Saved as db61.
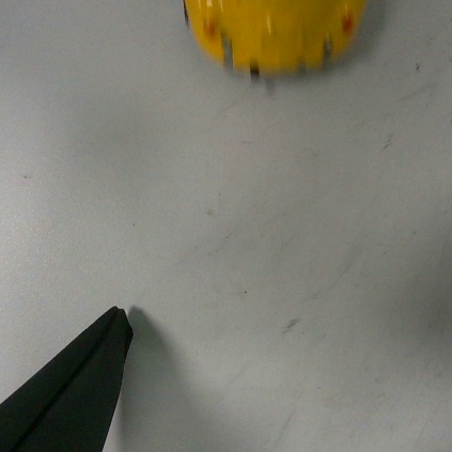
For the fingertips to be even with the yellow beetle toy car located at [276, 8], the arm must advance 2.6 cm.
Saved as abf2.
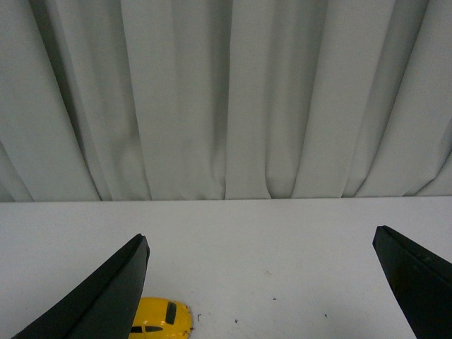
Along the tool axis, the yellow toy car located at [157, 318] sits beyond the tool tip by 11.8 cm.
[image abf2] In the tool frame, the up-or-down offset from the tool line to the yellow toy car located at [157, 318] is 23.5 cm down.
